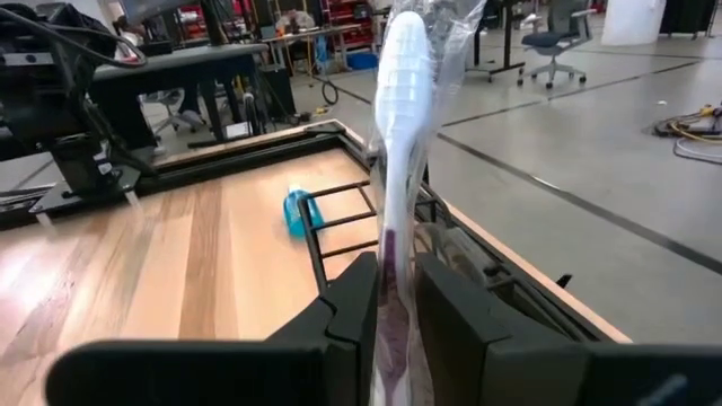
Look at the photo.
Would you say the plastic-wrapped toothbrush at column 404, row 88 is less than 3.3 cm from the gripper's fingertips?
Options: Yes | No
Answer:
No
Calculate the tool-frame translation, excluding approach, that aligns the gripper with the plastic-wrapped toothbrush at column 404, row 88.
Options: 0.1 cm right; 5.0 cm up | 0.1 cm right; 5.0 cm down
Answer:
0.1 cm right; 5.0 cm up
